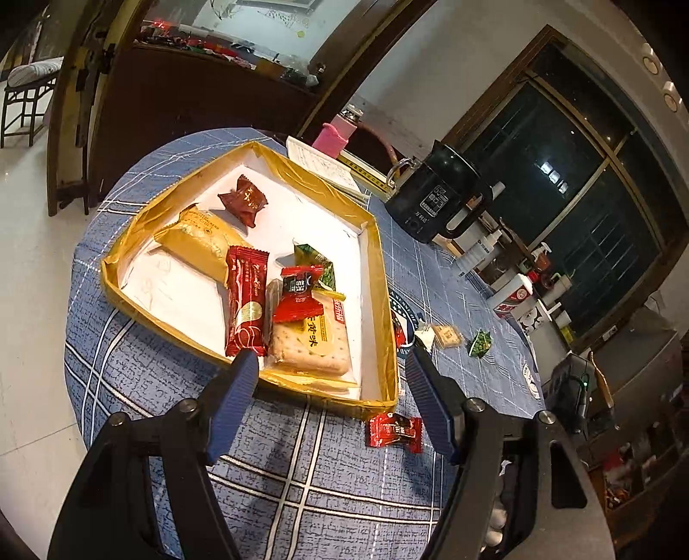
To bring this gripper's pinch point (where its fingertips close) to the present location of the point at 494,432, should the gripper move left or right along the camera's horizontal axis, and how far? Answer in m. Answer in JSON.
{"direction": "right", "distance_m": 0.049}

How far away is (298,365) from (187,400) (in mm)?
116

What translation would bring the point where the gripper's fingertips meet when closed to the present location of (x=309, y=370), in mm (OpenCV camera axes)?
(-16, 30, 60)

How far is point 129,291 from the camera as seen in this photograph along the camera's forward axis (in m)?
0.149

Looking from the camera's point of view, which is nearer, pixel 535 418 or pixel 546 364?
pixel 535 418

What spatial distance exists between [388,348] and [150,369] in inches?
7.45

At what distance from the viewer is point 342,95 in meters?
1.549

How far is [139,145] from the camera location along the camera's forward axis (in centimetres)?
86.7

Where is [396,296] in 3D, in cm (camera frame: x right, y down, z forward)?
(9.3, 2.0, 37.8)

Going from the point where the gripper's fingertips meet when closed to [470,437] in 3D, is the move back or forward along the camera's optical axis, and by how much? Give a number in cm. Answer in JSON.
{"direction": "back", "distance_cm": 6.8}

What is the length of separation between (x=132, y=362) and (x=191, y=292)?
0.242 ft

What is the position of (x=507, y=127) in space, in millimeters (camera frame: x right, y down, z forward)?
(1236, -1096, 1335)

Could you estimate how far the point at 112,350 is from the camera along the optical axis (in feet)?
0.394

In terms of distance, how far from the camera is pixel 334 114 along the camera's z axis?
1653mm

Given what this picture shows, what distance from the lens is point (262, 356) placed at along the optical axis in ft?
0.617

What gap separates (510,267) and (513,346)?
1.070m

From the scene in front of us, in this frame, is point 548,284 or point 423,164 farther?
point 548,284

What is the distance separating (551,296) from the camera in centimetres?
134.2

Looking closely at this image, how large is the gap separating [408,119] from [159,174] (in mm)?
1853

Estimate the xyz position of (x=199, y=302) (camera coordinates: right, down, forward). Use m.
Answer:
(-0.101, 0.015, 0.184)

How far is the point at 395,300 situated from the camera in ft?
1.213

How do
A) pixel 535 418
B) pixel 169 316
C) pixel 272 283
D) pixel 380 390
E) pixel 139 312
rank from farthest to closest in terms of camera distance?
1. pixel 272 283
2. pixel 380 390
3. pixel 169 316
4. pixel 139 312
5. pixel 535 418

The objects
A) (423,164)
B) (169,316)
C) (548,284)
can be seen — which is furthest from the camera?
(548,284)

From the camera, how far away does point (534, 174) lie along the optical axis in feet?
4.313

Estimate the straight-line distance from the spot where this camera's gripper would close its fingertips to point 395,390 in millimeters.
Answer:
89

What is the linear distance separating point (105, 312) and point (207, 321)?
79mm
